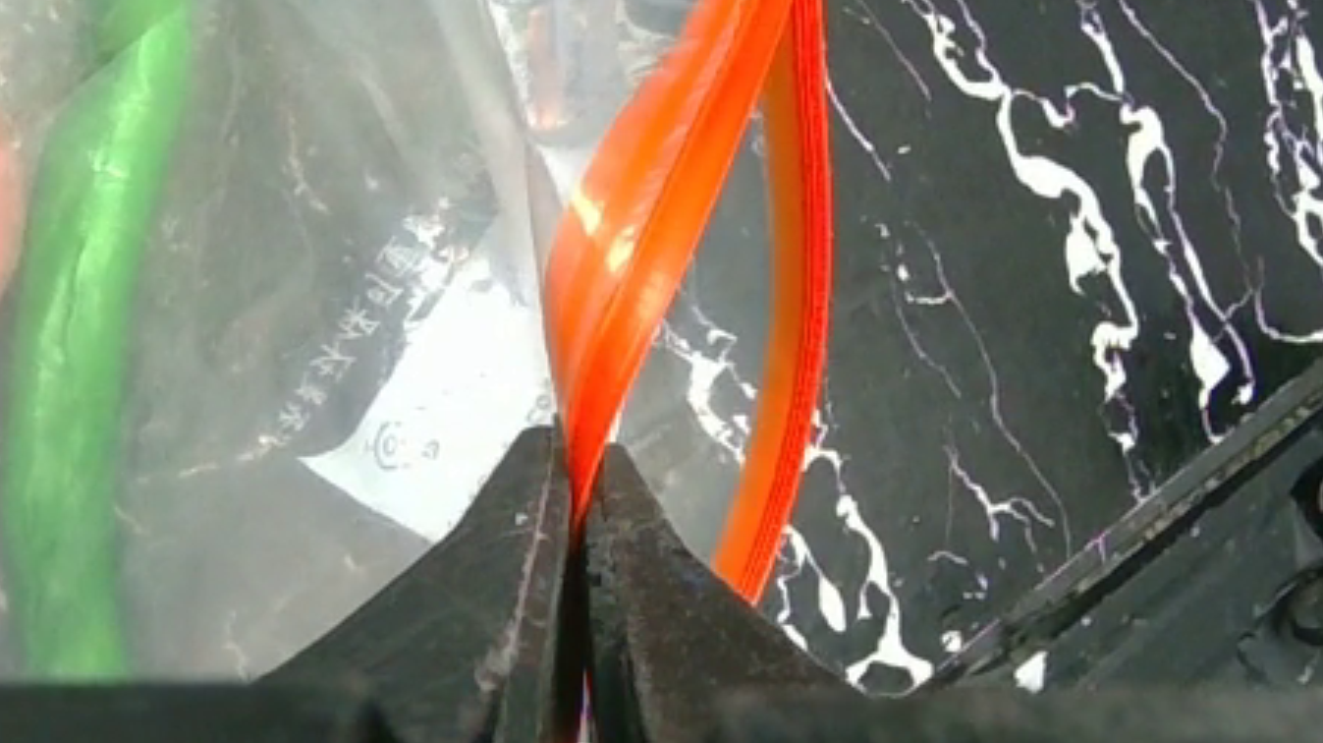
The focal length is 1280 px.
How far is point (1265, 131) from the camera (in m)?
0.44
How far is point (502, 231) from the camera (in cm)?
30.9
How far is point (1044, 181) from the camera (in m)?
0.39
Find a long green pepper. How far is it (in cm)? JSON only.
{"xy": [107, 154], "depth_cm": 27.6}
